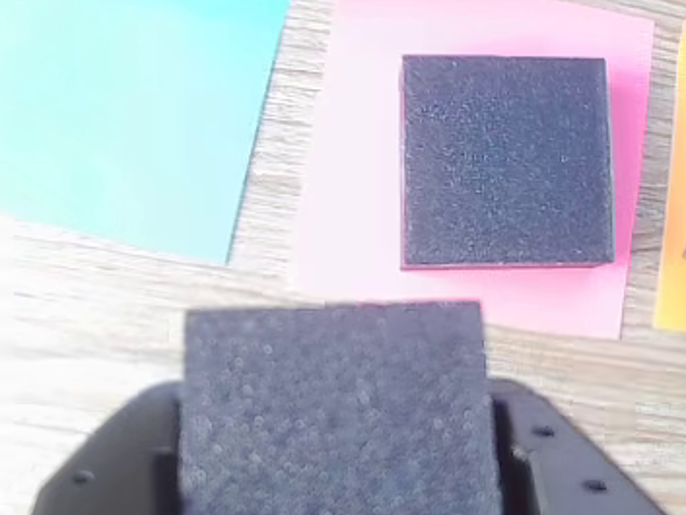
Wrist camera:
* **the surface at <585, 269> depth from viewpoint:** 0.296 metres
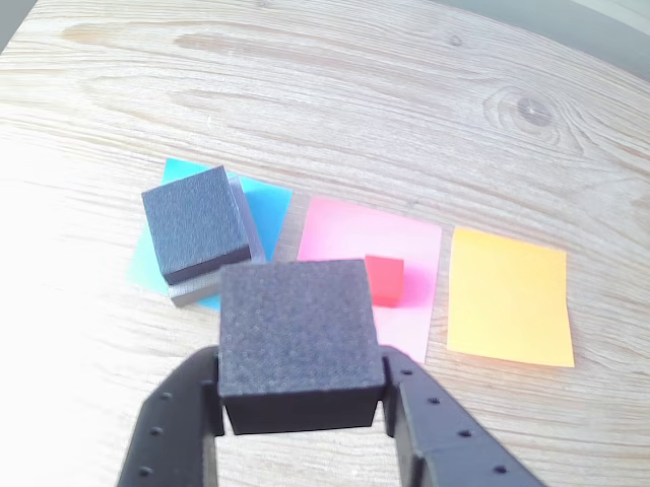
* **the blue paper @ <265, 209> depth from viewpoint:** 0.387 metres
